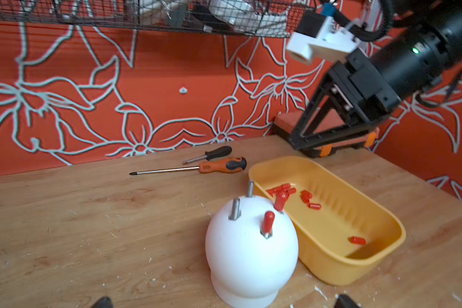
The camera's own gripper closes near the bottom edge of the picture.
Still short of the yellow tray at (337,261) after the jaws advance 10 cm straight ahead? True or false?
true

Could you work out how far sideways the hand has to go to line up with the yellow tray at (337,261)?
Best guess: 14.9 cm right.

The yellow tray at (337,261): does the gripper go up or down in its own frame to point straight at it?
You'd move down.

